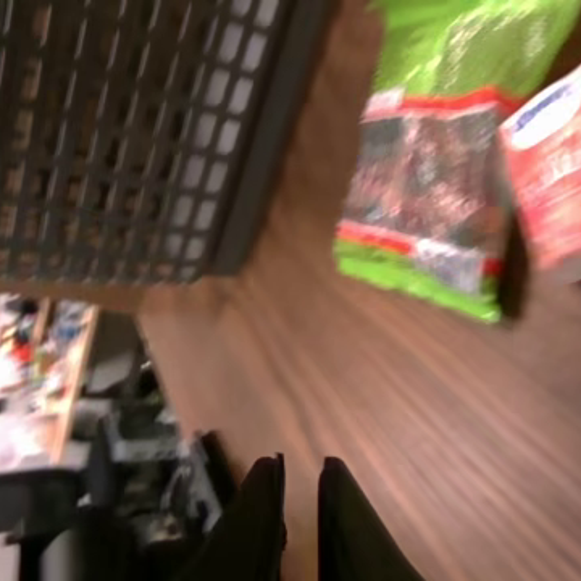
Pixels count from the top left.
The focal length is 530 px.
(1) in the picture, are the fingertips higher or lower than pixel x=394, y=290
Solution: lower
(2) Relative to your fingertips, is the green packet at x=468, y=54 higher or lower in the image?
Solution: higher
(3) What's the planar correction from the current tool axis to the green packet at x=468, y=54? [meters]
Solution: right by 0.080 and up by 0.070
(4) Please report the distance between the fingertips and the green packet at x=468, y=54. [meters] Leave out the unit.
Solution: 0.231
